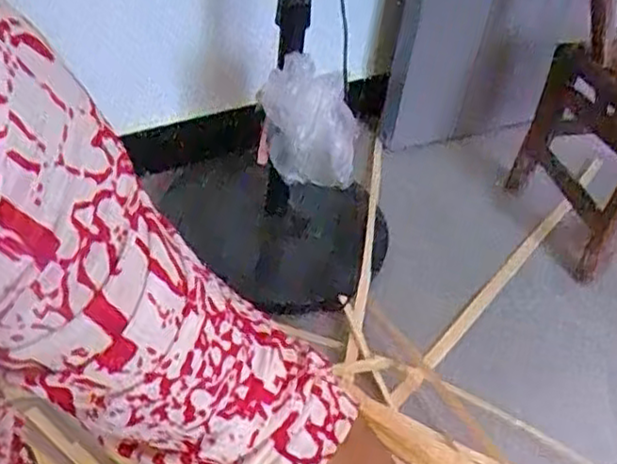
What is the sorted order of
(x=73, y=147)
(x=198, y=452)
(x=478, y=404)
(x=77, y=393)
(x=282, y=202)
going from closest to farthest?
(x=73, y=147), (x=77, y=393), (x=198, y=452), (x=478, y=404), (x=282, y=202)

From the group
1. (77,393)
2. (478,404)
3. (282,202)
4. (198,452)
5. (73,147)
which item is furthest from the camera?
(282,202)

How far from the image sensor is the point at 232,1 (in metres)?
1.080

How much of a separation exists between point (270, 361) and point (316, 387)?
0.083 feet

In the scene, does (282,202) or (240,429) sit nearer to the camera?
(240,429)

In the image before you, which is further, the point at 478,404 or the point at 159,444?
the point at 478,404

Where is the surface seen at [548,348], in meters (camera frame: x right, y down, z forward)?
(0.400, 0.194, 1.195)

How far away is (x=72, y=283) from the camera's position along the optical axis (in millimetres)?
239

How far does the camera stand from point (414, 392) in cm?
99.2

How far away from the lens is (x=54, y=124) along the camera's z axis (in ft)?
0.736

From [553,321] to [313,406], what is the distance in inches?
38.03

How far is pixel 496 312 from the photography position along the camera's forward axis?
1219 mm

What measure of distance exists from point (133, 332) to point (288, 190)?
2.829ft

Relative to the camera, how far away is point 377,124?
63.64 inches

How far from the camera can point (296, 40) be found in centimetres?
98.4

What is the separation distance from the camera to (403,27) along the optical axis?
51.58 inches

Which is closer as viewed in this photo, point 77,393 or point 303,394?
point 77,393

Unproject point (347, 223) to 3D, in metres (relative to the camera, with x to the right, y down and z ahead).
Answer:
(0.061, -0.014, 1.125)

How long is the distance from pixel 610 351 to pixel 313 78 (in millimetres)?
641

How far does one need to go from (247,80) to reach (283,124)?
15.6 centimetres

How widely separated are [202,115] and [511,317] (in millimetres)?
645

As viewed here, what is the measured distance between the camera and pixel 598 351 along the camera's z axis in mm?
1155

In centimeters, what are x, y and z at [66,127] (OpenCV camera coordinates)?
(-7.8, -3.3, 23.0)
